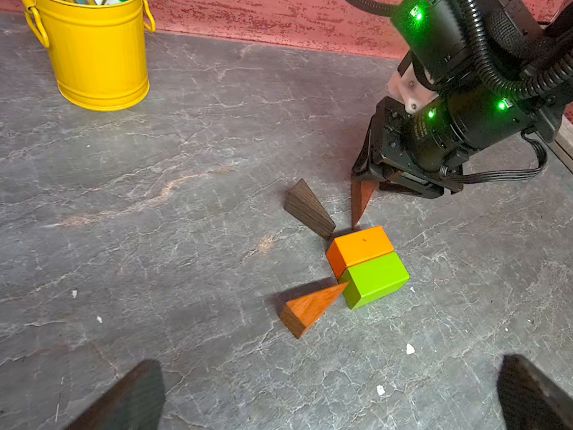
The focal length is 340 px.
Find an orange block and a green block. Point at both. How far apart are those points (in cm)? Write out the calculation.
Orange block: pixel (360, 246), depth ≈ 34.5 cm
Green block: pixel (374, 278), depth ≈ 32.9 cm
Difference in the image plane ≈ 2.8 cm
Depth difference = 34.5 - 32.9 = 1.6 cm
Distance = √(difference in the image plane² + depth difference²) = √(2.8² + 1.6²) = 3.2 cm
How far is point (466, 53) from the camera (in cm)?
23.9
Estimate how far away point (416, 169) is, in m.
0.32
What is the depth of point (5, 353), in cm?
23.5
